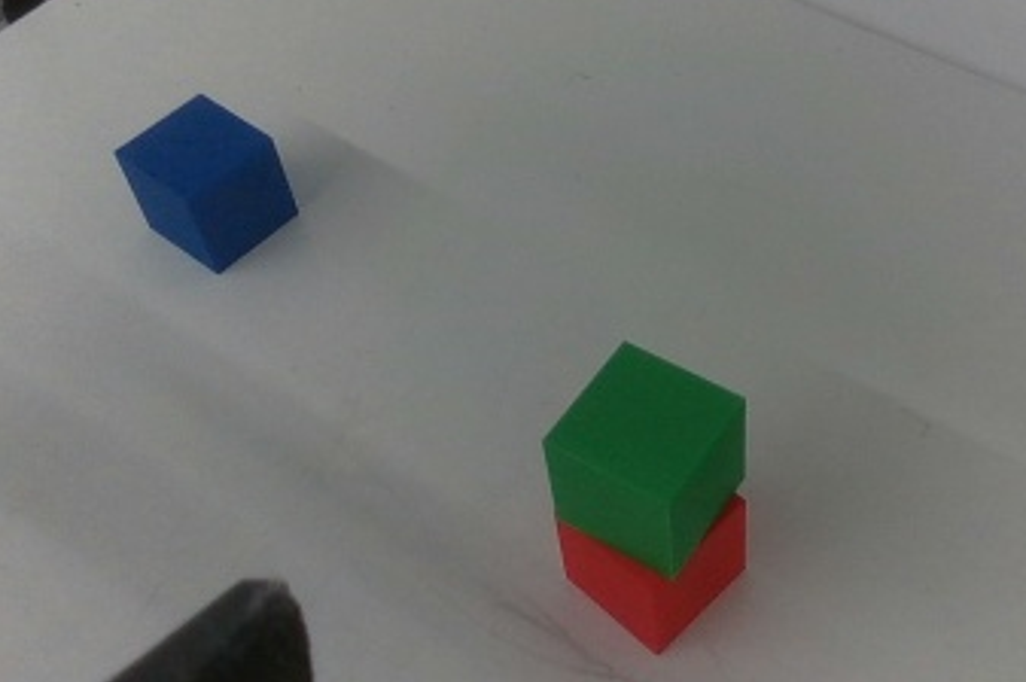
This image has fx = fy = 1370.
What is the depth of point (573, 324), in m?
0.614
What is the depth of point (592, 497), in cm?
46.9
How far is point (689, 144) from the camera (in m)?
0.686
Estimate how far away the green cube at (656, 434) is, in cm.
48.8
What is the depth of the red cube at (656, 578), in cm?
51.8
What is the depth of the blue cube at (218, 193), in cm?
59.7
